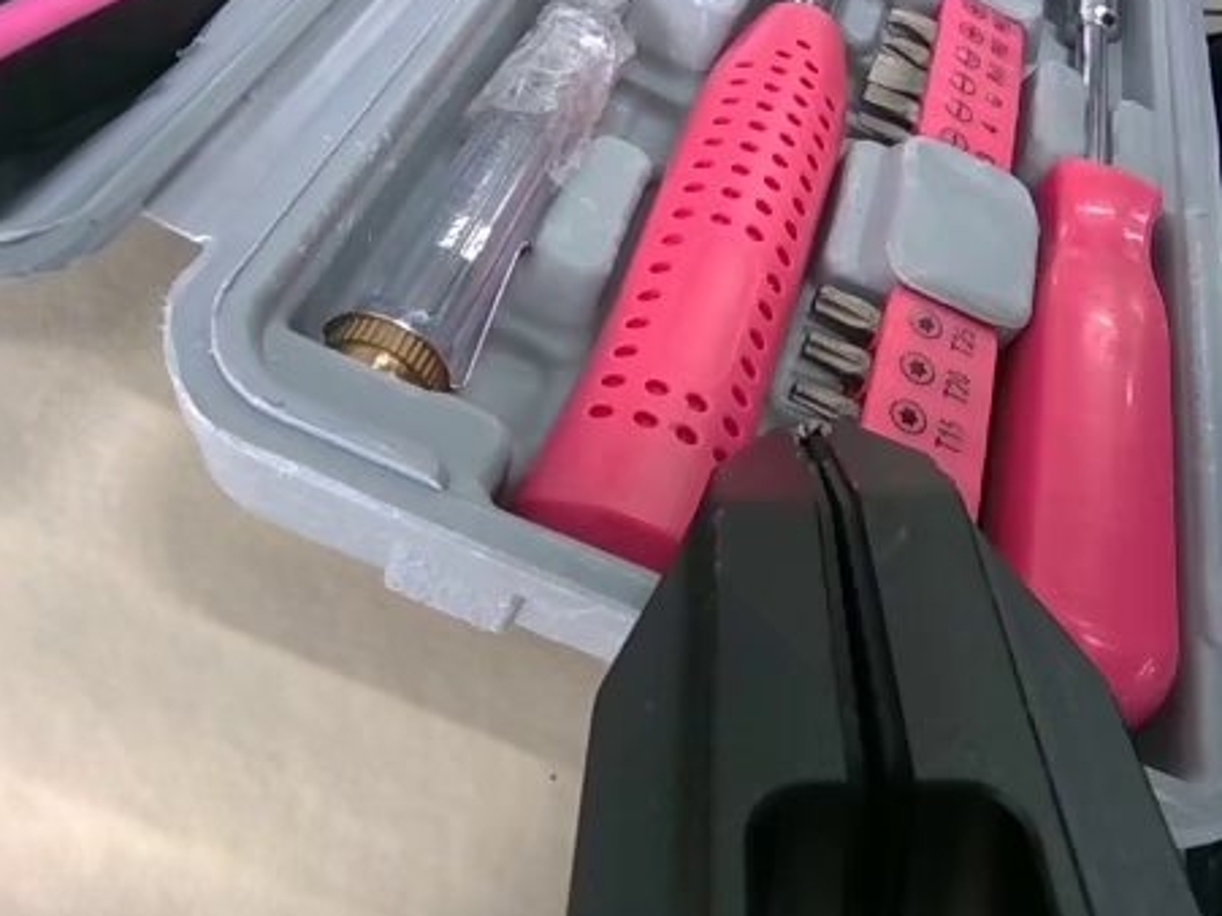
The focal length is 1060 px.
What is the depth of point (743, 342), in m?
0.114
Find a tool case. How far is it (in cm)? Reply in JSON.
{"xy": [277, 147], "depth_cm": 10.5}
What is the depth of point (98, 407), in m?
0.109
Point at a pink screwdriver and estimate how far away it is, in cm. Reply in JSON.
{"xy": [667, 397], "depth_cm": 10.7}
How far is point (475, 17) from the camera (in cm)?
12.6
